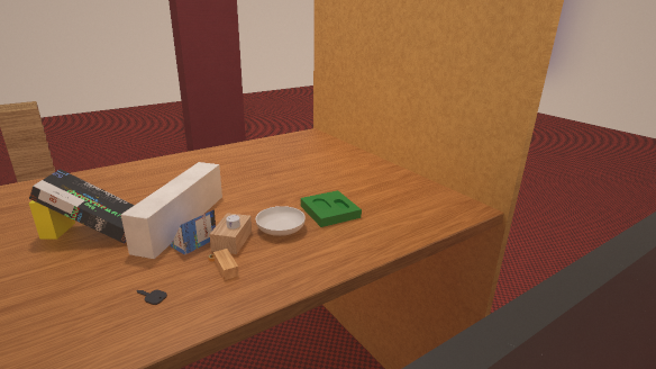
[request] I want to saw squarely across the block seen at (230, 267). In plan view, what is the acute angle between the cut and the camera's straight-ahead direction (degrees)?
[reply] 60°
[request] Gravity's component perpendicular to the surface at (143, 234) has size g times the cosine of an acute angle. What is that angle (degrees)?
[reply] 90°
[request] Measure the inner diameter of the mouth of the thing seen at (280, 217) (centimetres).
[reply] 9.4 cm
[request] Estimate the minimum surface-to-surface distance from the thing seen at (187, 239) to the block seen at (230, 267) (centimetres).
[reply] 5.6 cm
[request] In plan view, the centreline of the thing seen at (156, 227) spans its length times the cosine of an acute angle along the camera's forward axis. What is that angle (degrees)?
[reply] 13°
